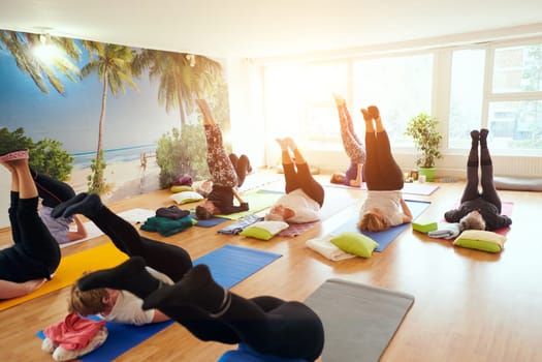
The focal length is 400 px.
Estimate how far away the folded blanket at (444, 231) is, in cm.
347.5
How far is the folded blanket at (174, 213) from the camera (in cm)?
421.9
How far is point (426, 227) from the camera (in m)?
3.639
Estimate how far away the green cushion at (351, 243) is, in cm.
322.1
